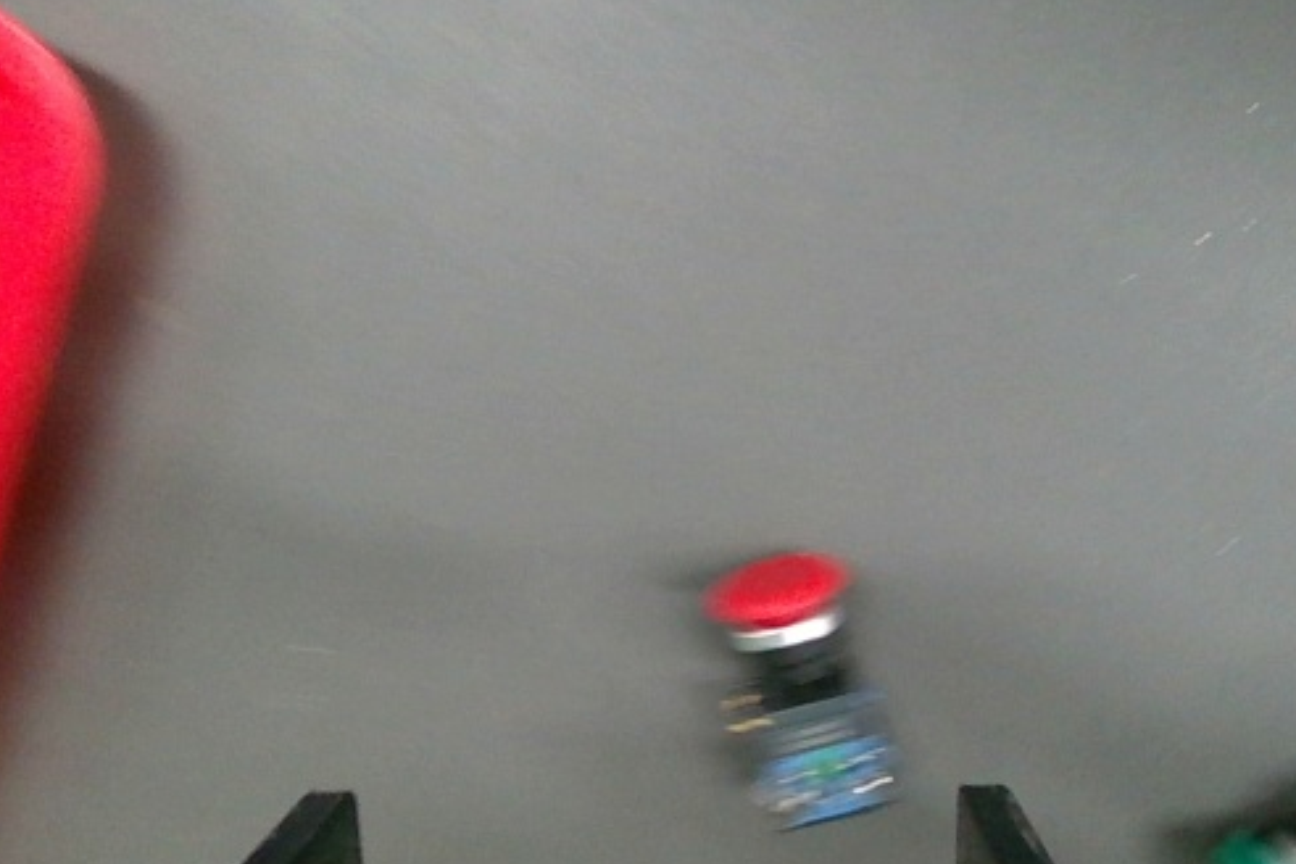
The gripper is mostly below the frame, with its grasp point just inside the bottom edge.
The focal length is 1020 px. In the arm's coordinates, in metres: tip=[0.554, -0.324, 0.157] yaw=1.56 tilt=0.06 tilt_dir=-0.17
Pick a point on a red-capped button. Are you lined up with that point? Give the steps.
Red-capped button: pixel (775, 591)
Going straight down, the gripper lands at: (700, 588)
Gap right in the image ≈ 0.023 m
Gap up in the image ≈ 0.005 m
Image right, in the arm's axes = (cos(yaw), sin(yaw)) = (cos(1.56), sin(1.56)) = (0.011, 1.000)
Image up, in the arm's axes = (-sin(yaw), cos(yaw)) = (-1.000, 0.011)
Move = gap right × image right + gap up × image up = 0.023 × (0.011, 1.000) + 0.005 × (-1.000, 0.011) = (-0.005, 0.023) m
Goal = tip + move = (0.554, -0.324) + (-0.005, 0.023) = (0.549, -0.301) m
Length of the move = √((-0.005)² + 0.023²) = 0.024 m
Lined up (within 0.02 m)? 0.024 ≥ 0.02, so no
